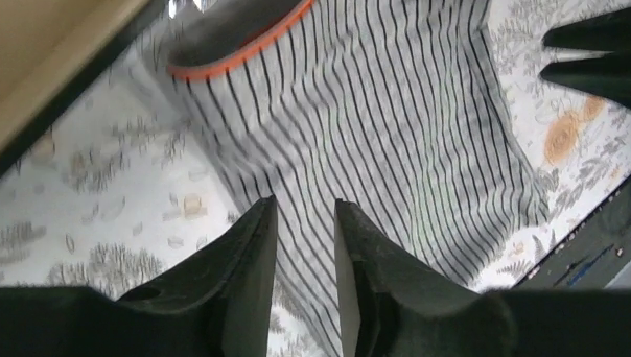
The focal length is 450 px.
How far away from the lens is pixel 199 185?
19.5 centimetres

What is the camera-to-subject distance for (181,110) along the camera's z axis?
0.179 metres

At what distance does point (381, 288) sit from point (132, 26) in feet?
0.298

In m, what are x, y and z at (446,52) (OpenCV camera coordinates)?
(0.067, -0.065, 0.228)

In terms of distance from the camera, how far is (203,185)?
19.6cm

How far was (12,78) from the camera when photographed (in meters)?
0.140

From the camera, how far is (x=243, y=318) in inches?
3.06

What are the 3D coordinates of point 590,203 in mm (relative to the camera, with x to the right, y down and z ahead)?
(244, 21, 398)

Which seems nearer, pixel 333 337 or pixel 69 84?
pixel 69 84

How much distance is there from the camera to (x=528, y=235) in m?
0.362

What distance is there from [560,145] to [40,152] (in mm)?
335

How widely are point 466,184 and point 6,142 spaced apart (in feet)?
0.787

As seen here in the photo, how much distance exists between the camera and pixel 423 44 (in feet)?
0.714

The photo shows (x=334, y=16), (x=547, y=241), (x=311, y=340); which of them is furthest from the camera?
(x=547, y=241)

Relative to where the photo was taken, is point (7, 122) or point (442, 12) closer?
point (7, 122)

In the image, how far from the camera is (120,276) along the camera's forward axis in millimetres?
193

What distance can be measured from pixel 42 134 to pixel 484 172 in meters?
0.241

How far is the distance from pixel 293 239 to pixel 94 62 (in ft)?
0.466

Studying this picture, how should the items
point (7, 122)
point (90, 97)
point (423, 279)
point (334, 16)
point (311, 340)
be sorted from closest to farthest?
point (423, 279)
point (7, 122)
point (90, 97)
point (334, 16)
point (311, 340)

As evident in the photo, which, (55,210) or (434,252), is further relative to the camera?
(434,252)

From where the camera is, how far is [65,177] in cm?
16.6

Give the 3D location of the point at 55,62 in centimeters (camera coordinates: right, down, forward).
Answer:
(-7.5, -3.4, 12.7)

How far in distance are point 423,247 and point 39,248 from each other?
20.8 cm
